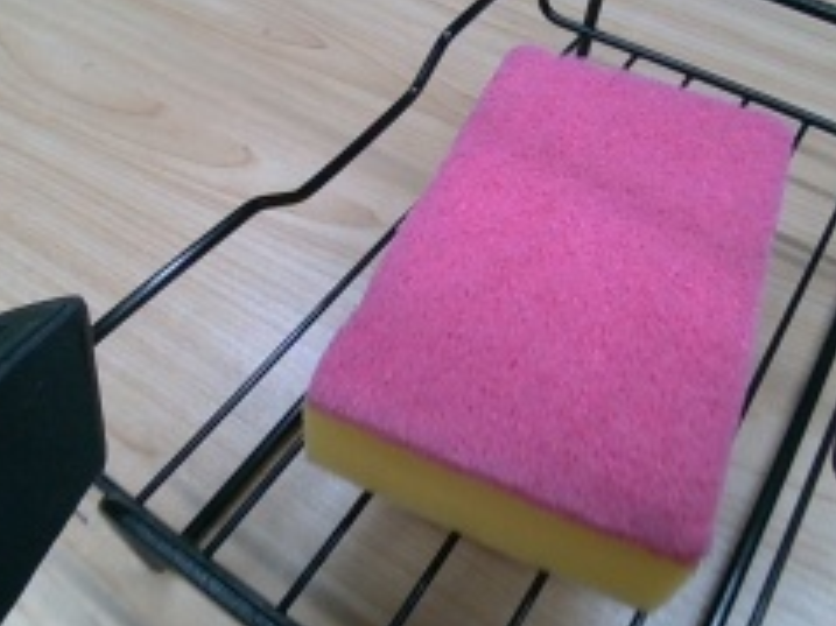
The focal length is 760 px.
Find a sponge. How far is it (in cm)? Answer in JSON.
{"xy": [526, 393], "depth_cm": 12.8}
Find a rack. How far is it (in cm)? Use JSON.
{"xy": [152, 526], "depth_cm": 13.4}
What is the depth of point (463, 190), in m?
0.154
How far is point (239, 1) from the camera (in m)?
0.304
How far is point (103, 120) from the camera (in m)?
0.261
